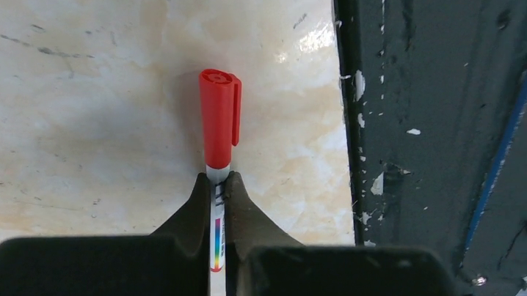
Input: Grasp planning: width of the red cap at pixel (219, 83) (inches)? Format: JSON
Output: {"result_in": 0.6}
